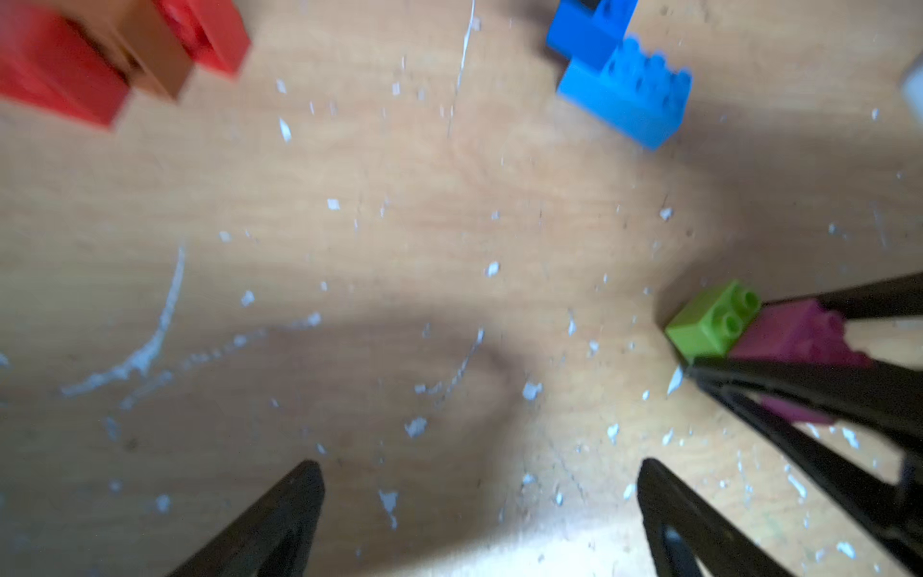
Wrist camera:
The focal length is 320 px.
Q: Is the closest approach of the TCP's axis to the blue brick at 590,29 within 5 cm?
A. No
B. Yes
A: A
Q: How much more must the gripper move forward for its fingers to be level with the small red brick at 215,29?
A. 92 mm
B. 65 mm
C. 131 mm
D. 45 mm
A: A
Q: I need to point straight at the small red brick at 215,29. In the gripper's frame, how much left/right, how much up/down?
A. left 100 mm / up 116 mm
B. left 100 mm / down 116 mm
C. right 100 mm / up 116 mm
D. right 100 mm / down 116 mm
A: A
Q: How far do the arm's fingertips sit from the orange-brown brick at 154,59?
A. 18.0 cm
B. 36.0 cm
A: A
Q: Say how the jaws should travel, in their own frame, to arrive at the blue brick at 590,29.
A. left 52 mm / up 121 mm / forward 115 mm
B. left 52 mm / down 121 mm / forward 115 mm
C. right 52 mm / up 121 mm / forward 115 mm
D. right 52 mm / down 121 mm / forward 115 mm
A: C
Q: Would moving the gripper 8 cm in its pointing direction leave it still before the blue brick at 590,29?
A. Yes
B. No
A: A
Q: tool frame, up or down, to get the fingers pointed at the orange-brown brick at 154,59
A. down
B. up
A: B
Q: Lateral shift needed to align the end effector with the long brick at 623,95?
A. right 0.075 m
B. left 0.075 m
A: A
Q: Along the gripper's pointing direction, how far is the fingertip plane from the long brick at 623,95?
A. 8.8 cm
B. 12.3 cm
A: B
